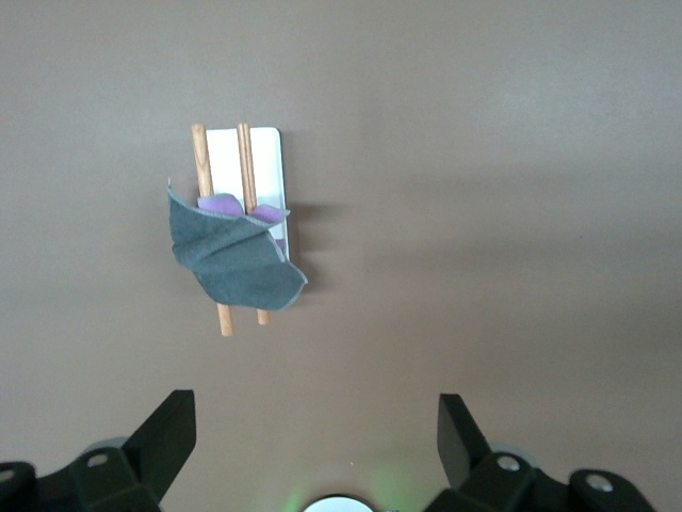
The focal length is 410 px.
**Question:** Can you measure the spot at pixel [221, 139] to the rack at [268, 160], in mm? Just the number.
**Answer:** 68

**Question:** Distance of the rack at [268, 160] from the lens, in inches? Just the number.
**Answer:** 22.0

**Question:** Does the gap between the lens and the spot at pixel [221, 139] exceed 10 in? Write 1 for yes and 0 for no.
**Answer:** 1

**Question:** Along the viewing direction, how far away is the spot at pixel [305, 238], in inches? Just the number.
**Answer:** 23.3

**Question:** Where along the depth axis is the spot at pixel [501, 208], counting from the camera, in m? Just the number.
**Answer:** 0.583

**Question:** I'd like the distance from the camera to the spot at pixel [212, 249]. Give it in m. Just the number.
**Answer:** 0.433

